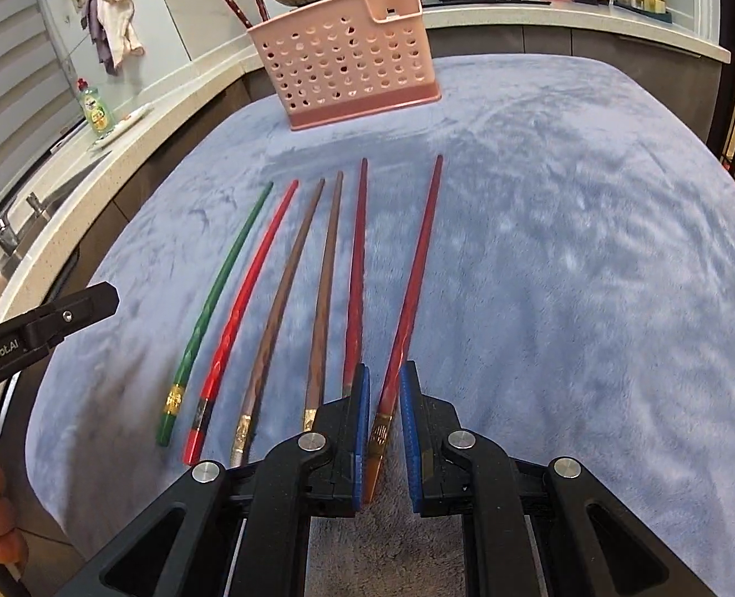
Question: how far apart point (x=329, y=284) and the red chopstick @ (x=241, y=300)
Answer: That's roughly 2.4 inches.

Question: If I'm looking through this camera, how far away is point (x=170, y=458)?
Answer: Point (x=170, y=458) sits about 6.3 inches away.

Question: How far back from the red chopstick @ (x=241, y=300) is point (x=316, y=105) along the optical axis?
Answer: 5.3 inches, approximately.

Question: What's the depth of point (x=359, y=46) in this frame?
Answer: Looks like 11.1 inches.

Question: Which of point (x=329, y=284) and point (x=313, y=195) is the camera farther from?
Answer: My answer is point (x=313, y=195).

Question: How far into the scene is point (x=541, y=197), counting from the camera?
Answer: Its depth is about 7.7 inches.

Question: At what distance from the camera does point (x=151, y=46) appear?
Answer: 23.9 inches or so.

